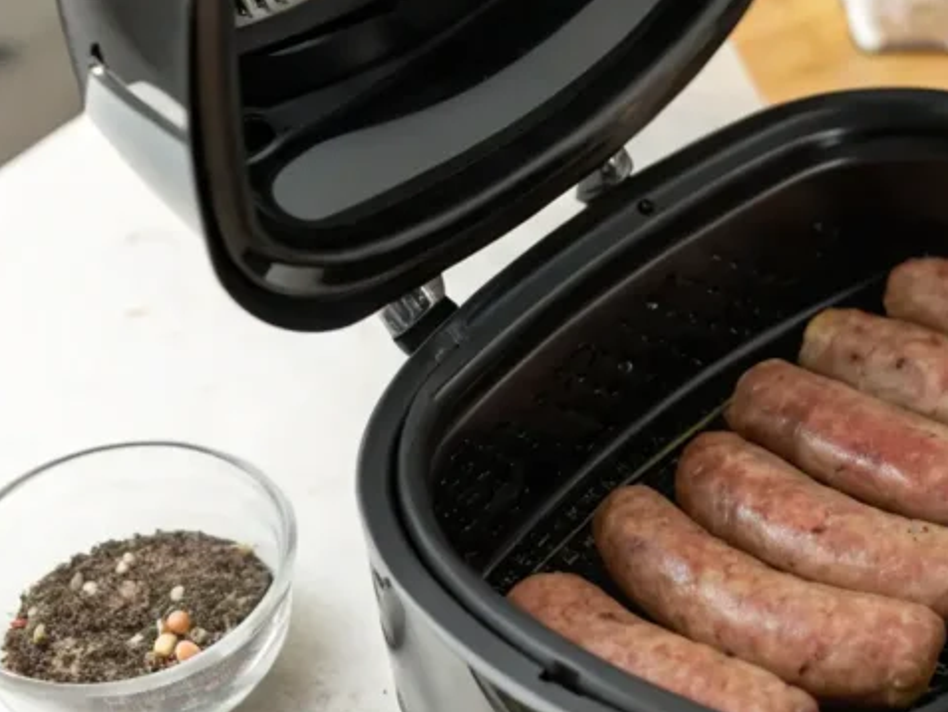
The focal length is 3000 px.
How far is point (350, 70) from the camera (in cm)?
89.0
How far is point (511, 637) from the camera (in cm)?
80.1
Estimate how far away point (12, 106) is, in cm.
154.3
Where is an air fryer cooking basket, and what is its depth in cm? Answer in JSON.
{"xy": [764, 305], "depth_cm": 96.7}
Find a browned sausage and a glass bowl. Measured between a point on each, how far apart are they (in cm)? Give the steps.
Browned sausage: at (766, 605), depth ≈ 86.1 cm
Glass bowl: at (92, 520), depth ≈ 95.5 cm
Gap across the image ≈ 21.9 cm
Depth gap = 95.5 − 86.1 = 9.4 cm
Distance = √(gap across the image² + depth gap²) = √(21.9² + 9.4²) = 23.8 cm
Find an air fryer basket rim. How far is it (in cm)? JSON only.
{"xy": [694, 195], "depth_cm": 92.1}
